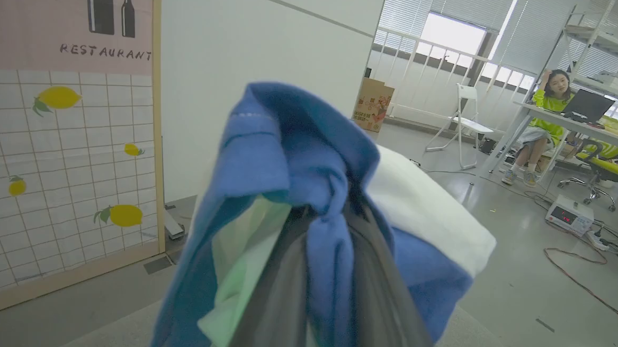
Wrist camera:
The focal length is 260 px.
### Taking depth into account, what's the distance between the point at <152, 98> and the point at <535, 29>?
approx. 175.4 in

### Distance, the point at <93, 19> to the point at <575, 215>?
approx. 120.7 in

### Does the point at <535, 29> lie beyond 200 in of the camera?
no

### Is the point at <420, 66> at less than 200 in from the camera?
yes

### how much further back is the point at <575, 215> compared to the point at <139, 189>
approx. 47.9 in

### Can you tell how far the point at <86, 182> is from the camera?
approx. 25.4 in

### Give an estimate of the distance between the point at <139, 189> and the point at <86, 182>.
approx. 4.8 in

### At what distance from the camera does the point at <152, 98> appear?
approx. 25.6 in

